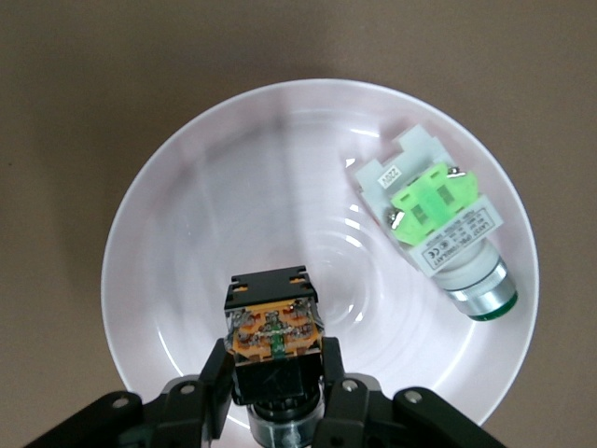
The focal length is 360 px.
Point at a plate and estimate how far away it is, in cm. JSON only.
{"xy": [247, 191], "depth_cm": 15.7}
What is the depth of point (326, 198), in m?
0.159
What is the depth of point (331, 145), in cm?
15.3
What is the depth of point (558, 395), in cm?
18.4
